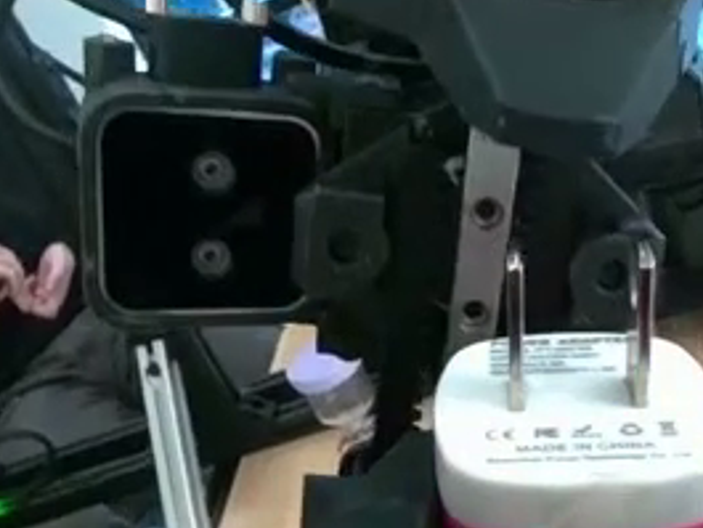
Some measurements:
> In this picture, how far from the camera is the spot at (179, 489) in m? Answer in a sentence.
The z-distance from the camera to the spot at (179, 489) is 0.570m.
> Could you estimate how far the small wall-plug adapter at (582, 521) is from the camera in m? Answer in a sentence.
The picture puts the small wall-plug adapter at (582, 521) at a depth of 0.080m.
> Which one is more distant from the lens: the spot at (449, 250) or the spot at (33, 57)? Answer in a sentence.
Between the spot at (33, 57) and the spot at (449, 250), the one that lies farther from the camera is the spot at (33, 57).
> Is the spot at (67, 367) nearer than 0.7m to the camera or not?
no
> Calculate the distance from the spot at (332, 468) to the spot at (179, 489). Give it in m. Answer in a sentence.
The spot at (332, 468) and the spot at (179, 489) are 0.098m apart.
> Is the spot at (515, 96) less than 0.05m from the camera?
no
